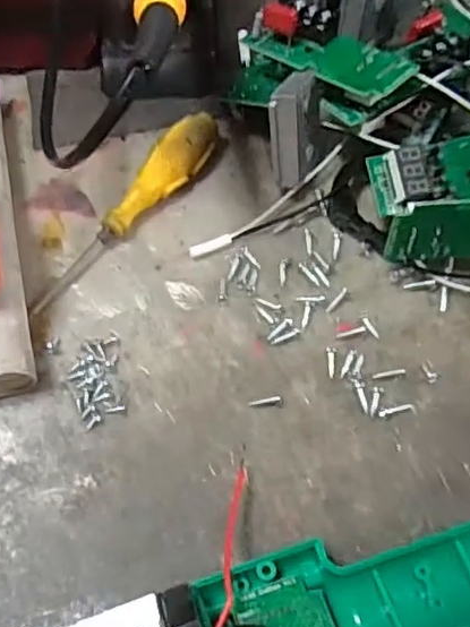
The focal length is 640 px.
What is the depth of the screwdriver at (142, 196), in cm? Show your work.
Edges: (191, 114), (37, 316)
Real span parallel to the image plane ≈ 12.4 cm
Span in the image = sqrt((191 - 37)^2 + (316 - 114)^2) = 254 px
Depth = focal length * real span / span in the image = 640 * 12.4 / 254 = 31.2 cm
